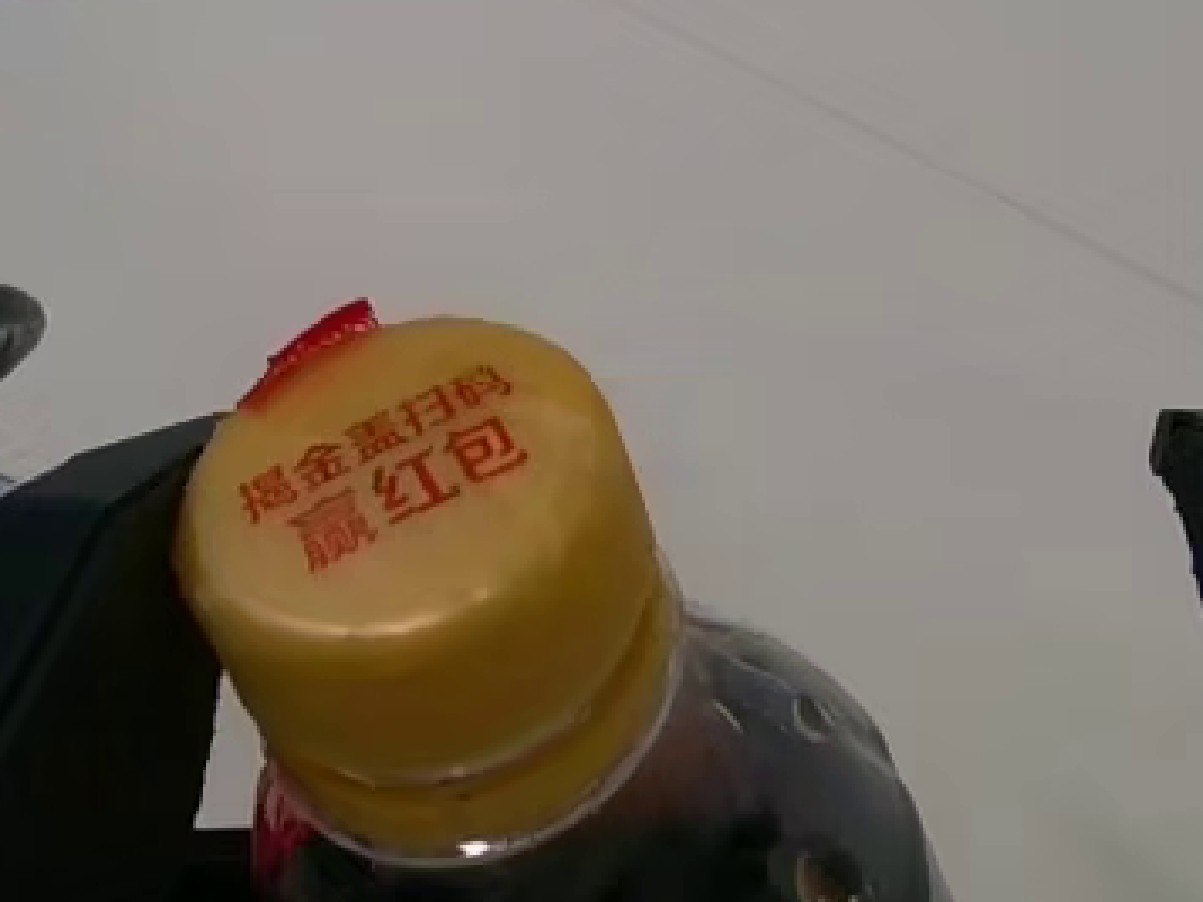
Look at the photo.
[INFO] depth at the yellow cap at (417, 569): 7.5 cm
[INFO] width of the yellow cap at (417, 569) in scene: 2.7 cm
